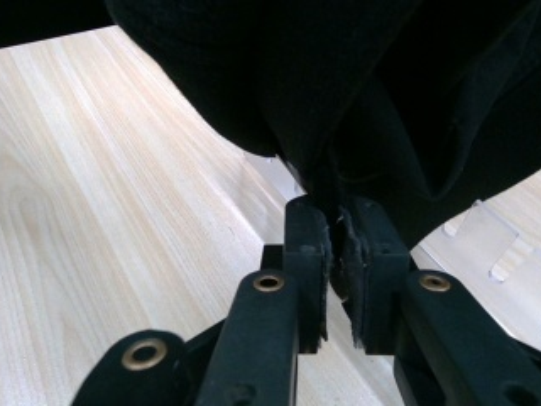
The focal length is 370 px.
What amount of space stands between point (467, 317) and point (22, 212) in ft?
0.936

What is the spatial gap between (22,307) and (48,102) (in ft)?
0.627

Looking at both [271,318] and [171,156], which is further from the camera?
[171,156]

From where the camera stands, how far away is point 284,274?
0.245ft

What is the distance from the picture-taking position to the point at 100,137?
1.016ft

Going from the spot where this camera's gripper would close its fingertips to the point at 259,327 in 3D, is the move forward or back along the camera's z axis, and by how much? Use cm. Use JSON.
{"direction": "back", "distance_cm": 5.1}

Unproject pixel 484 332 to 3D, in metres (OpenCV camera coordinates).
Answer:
(0.034, 0.020, 0.055)

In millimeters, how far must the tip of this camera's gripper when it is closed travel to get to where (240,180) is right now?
184

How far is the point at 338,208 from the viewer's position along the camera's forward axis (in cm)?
9.9

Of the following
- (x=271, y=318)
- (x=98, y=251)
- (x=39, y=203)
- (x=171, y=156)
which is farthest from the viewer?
(x=171, y=156)

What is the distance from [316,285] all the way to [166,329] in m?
0.165

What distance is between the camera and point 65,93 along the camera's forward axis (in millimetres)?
342

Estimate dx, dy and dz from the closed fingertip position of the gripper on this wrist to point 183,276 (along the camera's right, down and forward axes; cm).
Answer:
(-7.2, 4.0, 12.7)

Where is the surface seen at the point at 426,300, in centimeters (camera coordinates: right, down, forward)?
(2.8, 1.8, 6.4)

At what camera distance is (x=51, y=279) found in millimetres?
233

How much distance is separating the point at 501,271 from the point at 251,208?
0.168 metres

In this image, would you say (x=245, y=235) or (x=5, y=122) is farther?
(x=5, y=122)

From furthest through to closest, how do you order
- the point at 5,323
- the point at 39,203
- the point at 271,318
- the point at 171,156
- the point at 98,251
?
the point at 171,156, the point at 39,203, the point at 98,251, the point at 5,323, the point at 271,318

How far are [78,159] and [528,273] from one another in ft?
1.034

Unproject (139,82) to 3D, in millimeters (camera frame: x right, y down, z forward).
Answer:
(-124, -115, 359)

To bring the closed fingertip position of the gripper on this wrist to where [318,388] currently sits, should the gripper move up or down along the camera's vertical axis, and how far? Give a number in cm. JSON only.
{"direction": "down", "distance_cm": 9.6}

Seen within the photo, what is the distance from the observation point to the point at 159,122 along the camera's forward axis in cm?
32.5

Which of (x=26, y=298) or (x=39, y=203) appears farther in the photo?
(x=39, y=203)

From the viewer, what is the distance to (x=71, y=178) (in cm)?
28.2

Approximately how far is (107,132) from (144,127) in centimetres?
2.9

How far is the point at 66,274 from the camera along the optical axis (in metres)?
0.235

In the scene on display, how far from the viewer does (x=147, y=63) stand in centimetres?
37.8
